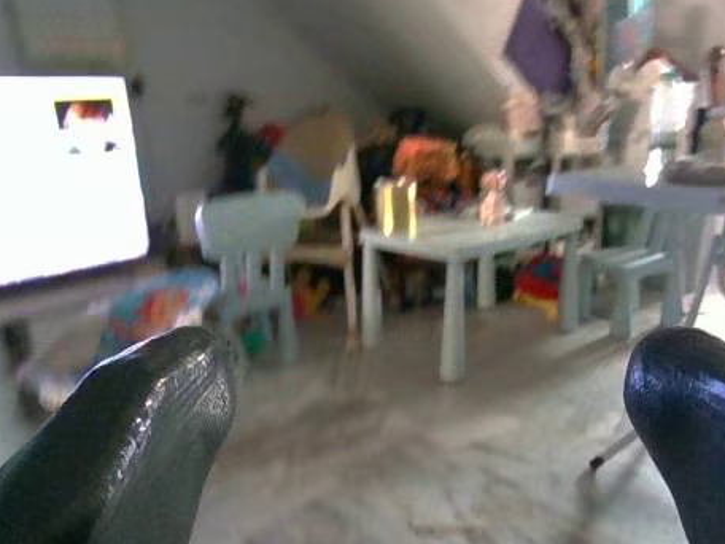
What's the straight distance from the point at (123, 363) over to the point at (668, 369), in m?
approx. 0.073 m
I'd like the distance from the camera to the point at (673, 339). I need it in m.
approx. 0.093 m
Range to the point at (143, 411), in m?
approx. 0.073 m
Report the depth value at the point at (185, 419). I need it in m.
approx. 0.079 m
Distance of the point at (668, 369) from the lens, in m?
approx. 0.089 m
How far does the camera sit from the point at (131, 366), in m?
approx. 0.079 m
